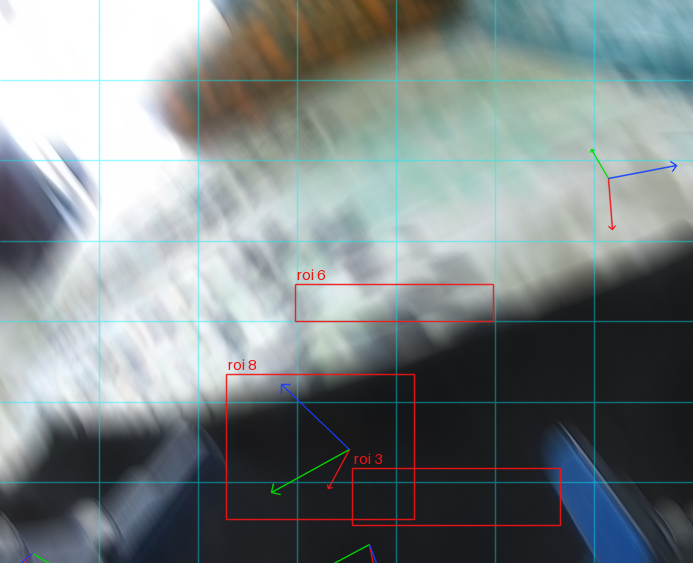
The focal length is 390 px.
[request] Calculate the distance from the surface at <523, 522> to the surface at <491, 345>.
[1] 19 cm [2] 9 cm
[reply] [2] 9 cm
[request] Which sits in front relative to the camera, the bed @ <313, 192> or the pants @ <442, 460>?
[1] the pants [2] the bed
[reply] [1] the pants
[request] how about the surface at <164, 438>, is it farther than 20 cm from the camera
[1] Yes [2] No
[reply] [1] Yes
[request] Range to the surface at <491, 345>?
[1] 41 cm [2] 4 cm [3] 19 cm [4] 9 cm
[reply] [3] 19 cm
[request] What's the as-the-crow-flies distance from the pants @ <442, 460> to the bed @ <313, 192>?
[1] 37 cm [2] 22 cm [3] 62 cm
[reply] [1] 37 cm
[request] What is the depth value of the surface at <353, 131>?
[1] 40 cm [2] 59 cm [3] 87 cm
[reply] [2] 59 cm
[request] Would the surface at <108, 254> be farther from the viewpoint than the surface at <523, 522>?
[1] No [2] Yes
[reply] [2] Yes
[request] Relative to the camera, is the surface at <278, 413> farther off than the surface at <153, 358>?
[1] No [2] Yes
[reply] [1] No
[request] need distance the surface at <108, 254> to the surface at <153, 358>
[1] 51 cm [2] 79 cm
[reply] [1] 51 cm
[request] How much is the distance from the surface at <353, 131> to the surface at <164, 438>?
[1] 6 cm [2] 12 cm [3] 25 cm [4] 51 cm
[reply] [4] 51 cm
